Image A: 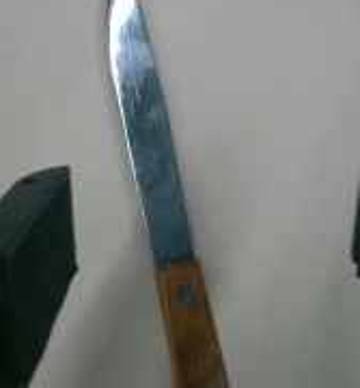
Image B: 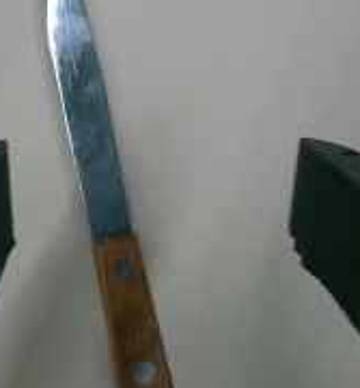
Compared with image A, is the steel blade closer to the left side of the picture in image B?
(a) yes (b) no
(a) yes
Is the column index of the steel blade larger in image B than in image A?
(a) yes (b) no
(b) no
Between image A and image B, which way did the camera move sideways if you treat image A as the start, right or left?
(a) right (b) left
(a) right
